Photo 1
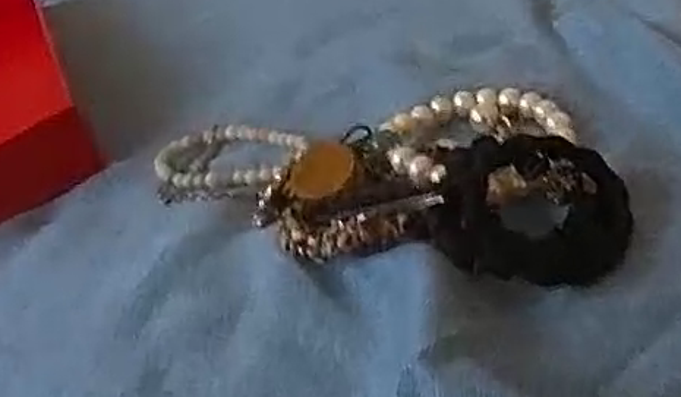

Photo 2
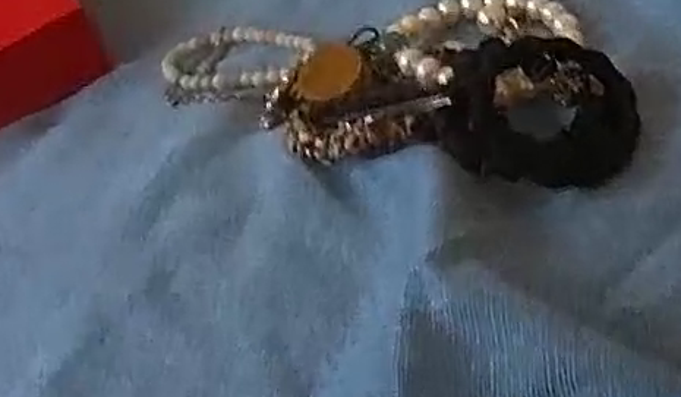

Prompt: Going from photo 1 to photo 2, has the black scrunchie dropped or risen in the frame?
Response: risen

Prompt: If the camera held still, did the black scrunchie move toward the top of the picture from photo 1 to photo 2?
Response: yes

